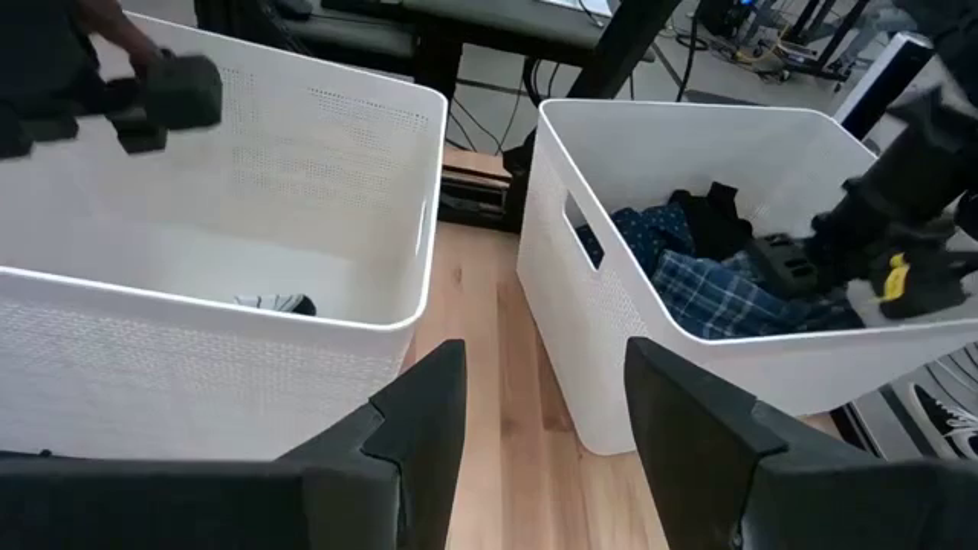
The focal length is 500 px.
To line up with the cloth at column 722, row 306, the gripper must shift right.
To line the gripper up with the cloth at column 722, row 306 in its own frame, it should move 8.1 in to the right and 5.4 in down.
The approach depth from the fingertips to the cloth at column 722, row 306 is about 13.2 in.
